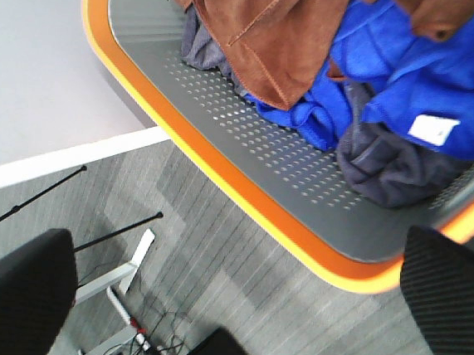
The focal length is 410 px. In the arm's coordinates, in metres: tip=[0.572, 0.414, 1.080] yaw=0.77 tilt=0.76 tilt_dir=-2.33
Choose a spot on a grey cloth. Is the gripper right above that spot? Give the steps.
Grey cloth: at (390, 168)
Going straight down, the gripper lands at: (473, 106)
Gap right in the image ≈ -0.051 m
Gap up in the image ≈ -0.067 m
Image right, in the arm's axes = (cos(yaw), sin(yaw)) = (cos(0.77), sin(0.77)) = (0.718, 0.696)
Image up, in the arm's axes = (-sin(yaw), cos(yaw)) = (-0.696, 0.718)
Move = gap right × image right + gap up × image up = -0.051 × (0.718, 0.696) + (-0.067) × (-0.696, 0.718) = (0.010, -0.084) m
Goal = tip + move = (0.572, 0.414) + (0.010, -0.084) = (0.582, 0.330) m
Distance to move = √(0.010² + (-0.084)²) = 0.085 m
Lined up (within 0.02 m)? 0.085 ≥ 0.02, so no
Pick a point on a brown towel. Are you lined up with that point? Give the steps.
Brown towel: at (282, 26)
Going straight down, the gripper lands at: (473, 106)
Gap right in the image ≈ -0.159 m
Gap up in the image ≈ 0.040 m
Image right, in the arm's axes = (cos(yaw), sin(yaw)) = (cos(0.77), sin(0.77)) = (0.718, 0.696)
Image up, in the arm's axes = (-sin(yaw), cos(yaw)) = (-0.696, 0.718)
Move = gap right × image right + gap up × image up = -0.159 × (0.718, 0.696) + 0.040 × (-0.696, 0.718) = (-0.142, -0.082) m
Goal = tip + move = (0.572, 0.414) + (-0.142, -0.082) = (0.430, 0.332) m
Distance to move = √((-0.142)² + (-0.082)²) = 0.164 m
Lined up (within 0.02 m)? 0.164 ≥ 0.02, so no
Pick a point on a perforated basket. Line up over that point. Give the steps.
Perforated basket: at (249, 146)
Going straight down, the gripper lands at: (473, 106)
Gap right in the image ≈ -0.159 m
Gap up in the image ≈ -0.062 m
Image right, in the arm's axes = (cos(yaw), sin(yaw)) = (cos(0.77), sin(0.77)) = (0.718, 0.696)
Image up, in the arm's axes = (-sin(yaw), cos(yaw)) = (-0.696, 0.718)
Move = gap right × image right + gap up × image up = -0.159 × (0.718, 0.696) + (-0.062) × (-0.696, 0.718) = (-0.071, -0.155) m
Goal = tip + move = (0.572, 0.414) + (-0.071, -0.155) = (0.501, 0.259) m
Distance to move = √((-0.071)² + (-0.155)²) = 0.170 m
Lined up before the move (within 0.02 m)? 0.170 ≥ 0.02, so no
